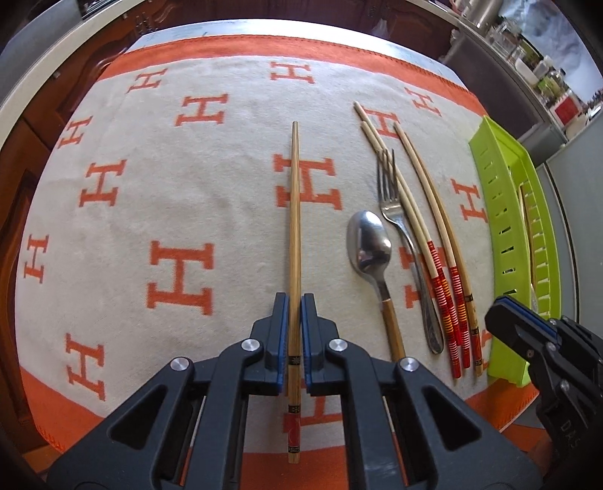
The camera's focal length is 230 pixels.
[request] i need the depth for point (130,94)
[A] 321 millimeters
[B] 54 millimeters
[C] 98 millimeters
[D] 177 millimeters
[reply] D
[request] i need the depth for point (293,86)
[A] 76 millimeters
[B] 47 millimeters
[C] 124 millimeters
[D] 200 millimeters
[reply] D
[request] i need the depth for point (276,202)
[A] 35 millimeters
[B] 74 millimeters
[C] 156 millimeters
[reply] C
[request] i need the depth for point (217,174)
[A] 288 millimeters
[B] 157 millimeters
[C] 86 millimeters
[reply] B
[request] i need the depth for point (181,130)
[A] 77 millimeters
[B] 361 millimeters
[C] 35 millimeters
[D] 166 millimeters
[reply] D
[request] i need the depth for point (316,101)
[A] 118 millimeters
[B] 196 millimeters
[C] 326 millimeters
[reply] B
